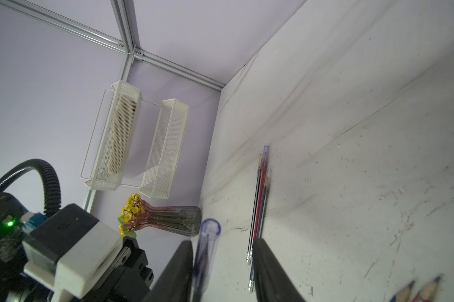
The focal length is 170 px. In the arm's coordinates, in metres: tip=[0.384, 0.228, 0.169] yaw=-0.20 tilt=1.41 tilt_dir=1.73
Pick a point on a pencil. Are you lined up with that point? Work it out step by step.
Pencil: at (425, 297)
Going straight down, the gripper lands at: (393, 270)
Error right in the image ≈ 0.012 m
Error up in the image ≈ -0.016 m
Image right, in the arm's axes = (cos(yaw), sin(yaw)) = (cos(-0.20), sin(-0.20)) = (0.980, -0.199)
Image up, in the arm's axes = (-sin(yaw), cos(yaw)) = (0.199, 0.980)
Move = error right × image right + error up × image up = 0.012 × (0.980, -0.199) + (-0.016) × (0.199, 0.980) = (0.009, -0.018) m
New position = tip + move = (0.384, 0.228) + (0.009, -0.018) = (0.393, 0.210) m
Length of the move = √(0.009² + (-0.018)²) = 0.02012 m
Lined up (within 0.02 m)? 0.02012 ≥ 0.02, so no
